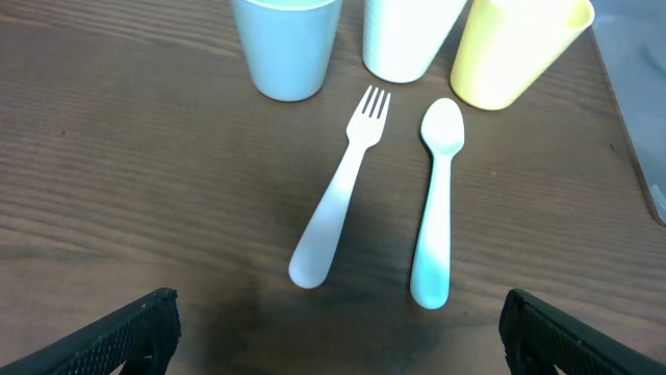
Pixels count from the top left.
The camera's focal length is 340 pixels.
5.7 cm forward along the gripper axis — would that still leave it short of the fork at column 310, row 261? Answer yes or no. yes
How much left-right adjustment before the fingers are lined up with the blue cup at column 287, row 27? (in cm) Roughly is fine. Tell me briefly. About 3 cm left, I think.
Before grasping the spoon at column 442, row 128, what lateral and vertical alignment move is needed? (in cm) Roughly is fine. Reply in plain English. 8 cm right and 0 cm up in the gripper's own frame.
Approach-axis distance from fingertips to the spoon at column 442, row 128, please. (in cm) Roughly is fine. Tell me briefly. About 18 cm.
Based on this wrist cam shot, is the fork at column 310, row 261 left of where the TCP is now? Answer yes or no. yes
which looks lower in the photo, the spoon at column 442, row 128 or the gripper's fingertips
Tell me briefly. The gripper's fingertips are lower in the photo.
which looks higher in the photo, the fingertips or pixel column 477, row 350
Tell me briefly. The fingertips are higher in the photo.
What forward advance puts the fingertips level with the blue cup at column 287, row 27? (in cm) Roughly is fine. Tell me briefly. Estimated 15 cm.
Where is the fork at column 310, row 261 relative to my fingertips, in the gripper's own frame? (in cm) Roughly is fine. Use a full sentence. Move the gripper 1 cm left, 5 cm down and 8 cm forward.
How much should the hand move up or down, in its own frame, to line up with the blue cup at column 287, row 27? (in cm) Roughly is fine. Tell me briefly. Go 7 cm up.
